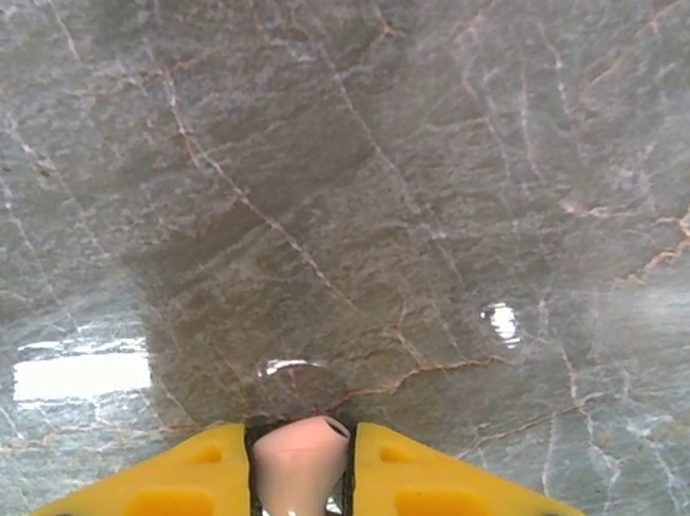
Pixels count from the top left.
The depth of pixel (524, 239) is 3.2 inches.
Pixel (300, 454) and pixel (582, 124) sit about 2.5 inches from each other.
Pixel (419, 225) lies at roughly 3.1 inches from the camera.
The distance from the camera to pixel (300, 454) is 3.5 inches.
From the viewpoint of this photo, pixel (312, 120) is 2.8 inches away.
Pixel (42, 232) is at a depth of 3.0 inches.
